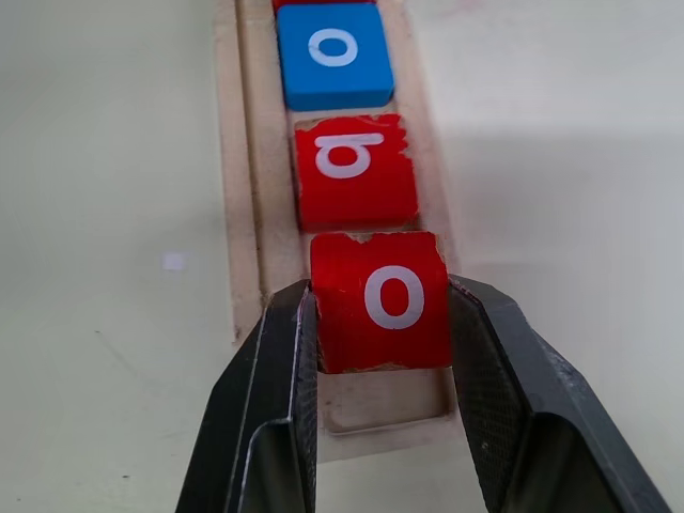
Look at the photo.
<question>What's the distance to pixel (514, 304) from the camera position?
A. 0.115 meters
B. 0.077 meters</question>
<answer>B. 0.077 meters</answer>
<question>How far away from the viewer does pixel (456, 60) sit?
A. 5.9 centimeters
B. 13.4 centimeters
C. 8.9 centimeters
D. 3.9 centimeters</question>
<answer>B. 13.4 centimeters</answer>
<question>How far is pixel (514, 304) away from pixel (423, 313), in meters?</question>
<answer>0.021 meters</answer>
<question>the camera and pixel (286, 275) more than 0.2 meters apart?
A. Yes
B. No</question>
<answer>B. No</answer>
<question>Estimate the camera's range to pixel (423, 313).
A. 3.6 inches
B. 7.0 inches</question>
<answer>A. 3.6 inches</answer>
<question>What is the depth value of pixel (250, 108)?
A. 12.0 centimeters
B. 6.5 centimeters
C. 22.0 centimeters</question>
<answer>A. 12.0 centimeters</answer>
